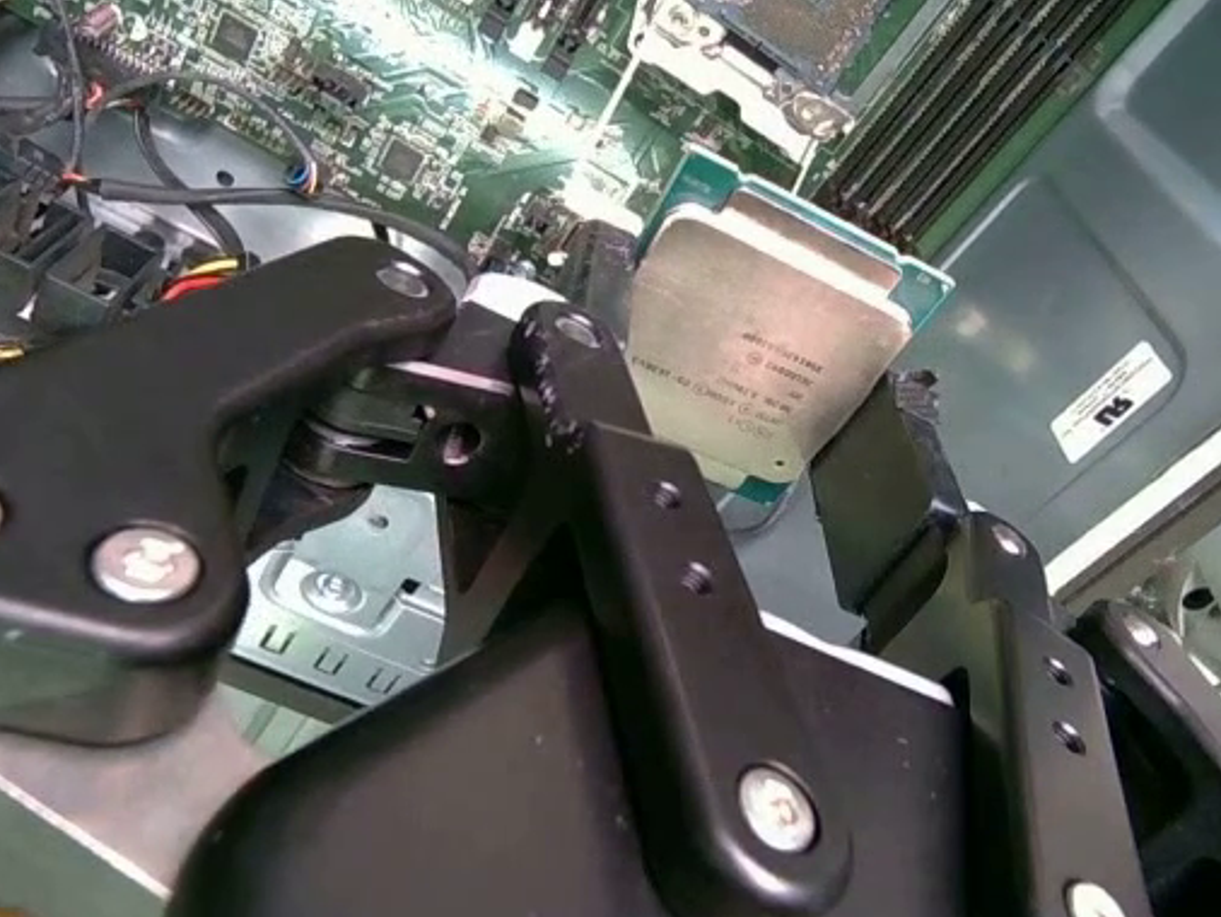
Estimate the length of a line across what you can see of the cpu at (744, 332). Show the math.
True size ≈ 4.3 cm
Opposite edges: (632, 273), (864, 396)
Size in the image = sqrt((864 - 632)^2 + (396 - 273)^2) = 263 px
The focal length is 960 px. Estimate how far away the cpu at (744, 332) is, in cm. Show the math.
Distance = focal length * true size / size in the image = 960 * 4.3 / 263 = 15.7 cm
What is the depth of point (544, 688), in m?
0.072
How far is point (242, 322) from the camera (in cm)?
8.8
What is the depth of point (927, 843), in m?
0.076
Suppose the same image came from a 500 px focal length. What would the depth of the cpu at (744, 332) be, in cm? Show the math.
Distance = focal length * true size / size in the image = 500 * 4.3 / 263 = 8.2 cm
